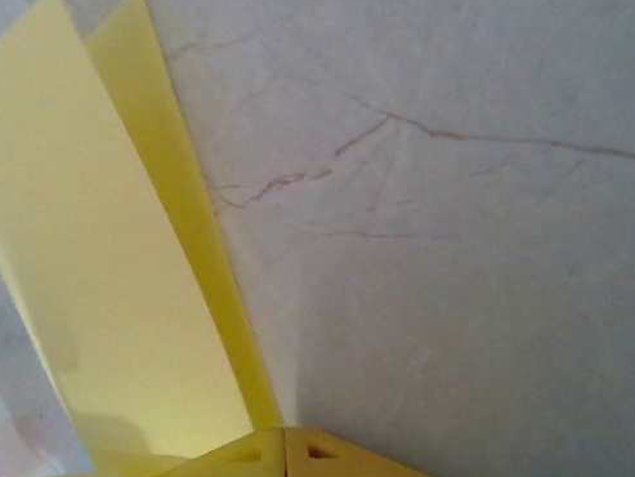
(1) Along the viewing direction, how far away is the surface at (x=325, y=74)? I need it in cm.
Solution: The surface at (x=325, y=74) sits about 6.9cm away.
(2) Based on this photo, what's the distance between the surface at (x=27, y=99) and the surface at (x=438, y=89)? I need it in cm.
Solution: Best guess: 10.6cm.
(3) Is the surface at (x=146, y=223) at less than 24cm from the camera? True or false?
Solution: true
